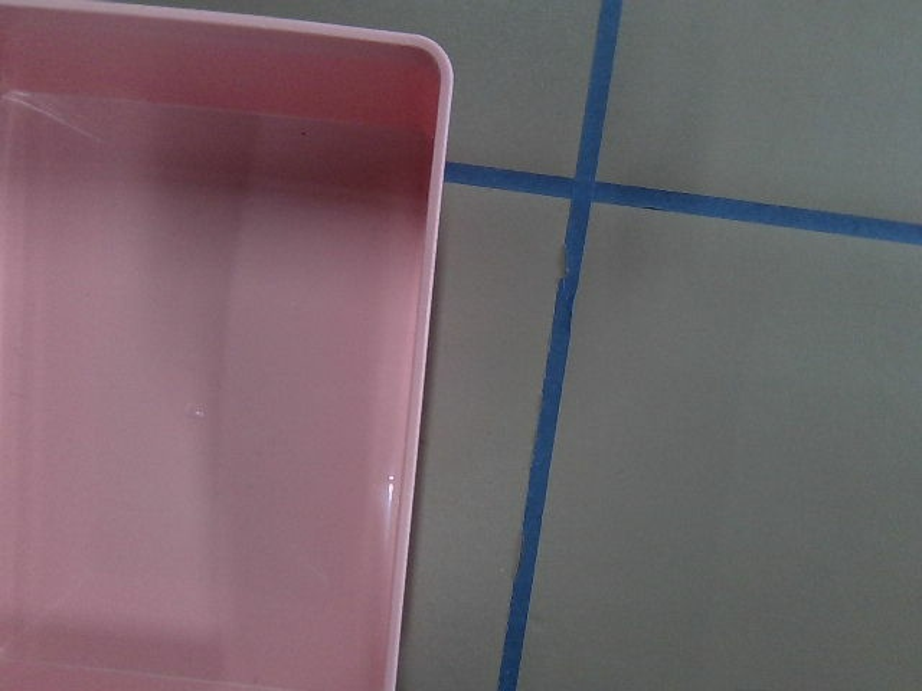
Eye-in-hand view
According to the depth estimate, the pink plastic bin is 33.9 cm from the camera.
